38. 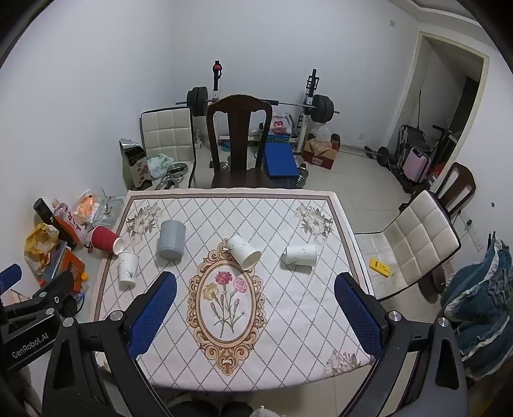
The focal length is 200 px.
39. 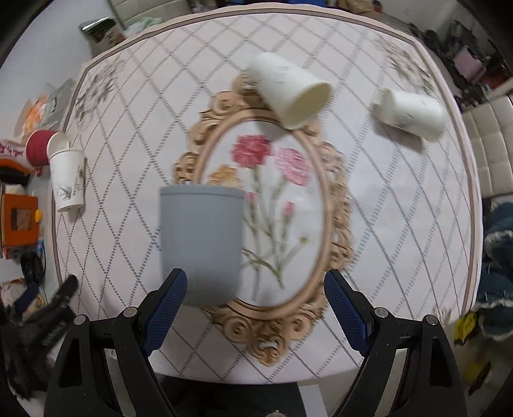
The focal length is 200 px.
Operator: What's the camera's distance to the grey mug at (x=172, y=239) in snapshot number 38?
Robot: 53.8 centimetres
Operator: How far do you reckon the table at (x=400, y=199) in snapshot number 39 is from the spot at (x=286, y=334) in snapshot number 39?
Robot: 23.2 centimetres
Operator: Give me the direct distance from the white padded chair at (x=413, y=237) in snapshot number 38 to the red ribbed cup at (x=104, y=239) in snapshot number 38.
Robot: 142.8 centimetres
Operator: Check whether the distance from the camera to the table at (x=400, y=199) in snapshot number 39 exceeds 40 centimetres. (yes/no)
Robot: no
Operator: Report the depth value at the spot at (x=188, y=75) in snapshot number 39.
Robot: 23.1 centimetres
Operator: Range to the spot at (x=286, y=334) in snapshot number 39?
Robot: 21.6 centimetres
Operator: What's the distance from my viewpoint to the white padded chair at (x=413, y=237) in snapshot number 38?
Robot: 83.9 centimetres
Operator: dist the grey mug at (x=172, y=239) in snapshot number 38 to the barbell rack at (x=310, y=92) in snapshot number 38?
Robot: 200.6 centimetres
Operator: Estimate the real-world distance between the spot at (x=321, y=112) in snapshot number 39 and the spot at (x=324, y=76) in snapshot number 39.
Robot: 7.0 centimetres
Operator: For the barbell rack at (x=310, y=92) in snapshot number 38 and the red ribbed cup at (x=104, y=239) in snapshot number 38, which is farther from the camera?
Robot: the barbell rack
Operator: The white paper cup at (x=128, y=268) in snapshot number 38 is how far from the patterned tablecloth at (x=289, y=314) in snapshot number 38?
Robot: 48.0 centimetres
